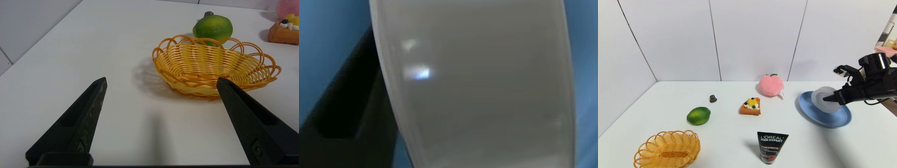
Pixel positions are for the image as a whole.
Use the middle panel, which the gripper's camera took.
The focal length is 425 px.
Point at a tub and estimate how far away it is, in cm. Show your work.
Pixel: (466, 11)
Opposite edges: (375, 40), (563, 2)
Size in the image = √((563 − 375)² + (40 − 2)²) = 192 px
Physical size ≈ 4.1 cm
Distance = focal length × physical size / size in the image = 425 × 4.1 / 192 = 9.1 cm
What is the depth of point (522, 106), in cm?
9.4
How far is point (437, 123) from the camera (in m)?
0.094
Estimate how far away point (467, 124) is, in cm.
9.4
